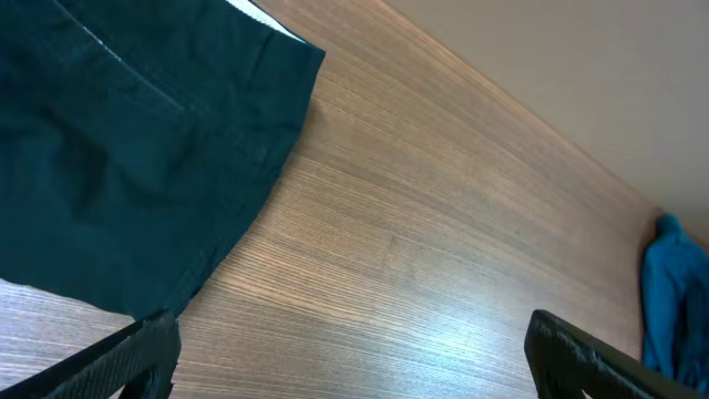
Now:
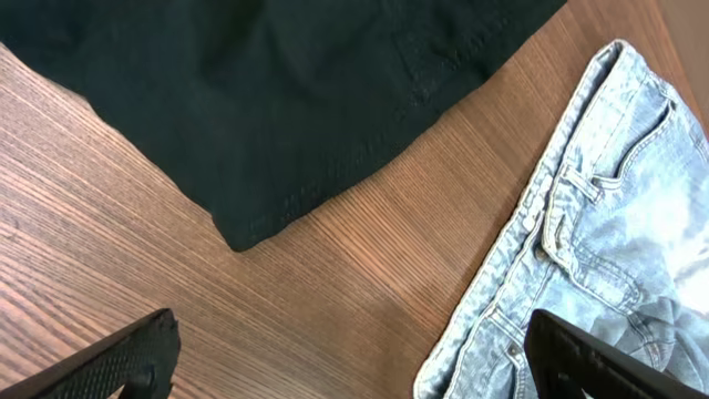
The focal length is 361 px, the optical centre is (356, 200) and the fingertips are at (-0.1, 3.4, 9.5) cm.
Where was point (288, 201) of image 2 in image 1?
[183, 277]
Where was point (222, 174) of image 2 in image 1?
[122, 280]
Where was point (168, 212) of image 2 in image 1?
[96, 330]
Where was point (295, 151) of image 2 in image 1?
[172, 240]
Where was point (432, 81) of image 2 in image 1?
[261, 148]
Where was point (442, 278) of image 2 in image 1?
[351, 284]
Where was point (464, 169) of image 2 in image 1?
[327, 195]
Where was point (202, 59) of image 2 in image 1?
[71, 208]
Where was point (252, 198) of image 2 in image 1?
[153, 288]
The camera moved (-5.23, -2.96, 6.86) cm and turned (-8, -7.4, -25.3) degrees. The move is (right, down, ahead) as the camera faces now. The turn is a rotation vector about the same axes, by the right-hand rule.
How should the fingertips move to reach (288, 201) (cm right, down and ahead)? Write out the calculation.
In image 1: (183, 277)
Lens distortion: small
Without the rotation = (183, 277) rotated by (8, 7.4, 25.3) degrees = (232, 158)
Shift in x = 232 - 288 = -56 px
Pixels from centre = 232 - 356 = -124 px
Depth = (focal length * move right - pixels from centre * move ahead) / shift = (361 * (-5.23) - (-124) * 6.86) / (-56) = (-1888.03 - (-850.64)) / (-56) = -1037.39 / (-56) = 18.5 cm
Right of the camera = (x - centre x) * depth / focal length = (288 - 356) * 18.5 / 361 = -3.5 cm
Down from the camera = (y - centre y) * depth / focal length = (201 - 200) * 18.5 / 361 = 0.1 cm
Offset = (right, down, depth) - fingertips = (-3.5, 0.1, 18.5) - (-0.1, 3.4, 9.5) = (-3.4, -3.3, 9.0) cm
Between the fingers? no
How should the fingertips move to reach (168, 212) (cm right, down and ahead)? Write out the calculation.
In image 1: (96, 330)
Lens distortion: small
Without the rotation = (96, 330) rotated by (8, 7.4, 25.3) degrees = (147, 169)
Shift in y = 169 - 212 = -43 px
Pixels from centre = 169 - 200 = -31 px
Depth = (focal length * move down - pixels from centre * move ahead) / shift = (361 * (-2.96) - (-31) * 6.86) / (-43) = (-1068.56 - (-212.66)) / (-43) = -855.9 / (-43) = 19.9 cm
Right of the camera = (x - centre x) * depth / focal length = (168 - 356) * 19.9 / 361 = -10.4 cm
Down from the camera = (y - centre y) * depth / focal length = (212 - 200) * 19.9 / 361 = 0.7 cm
Offset = (right, down, depth) - fingertips = (-10.4, 0.7, 19.9) - (-0.1, 3.4, 9.5) = (-10.3, -2.7, 10.4) cm
Between the fingers? no
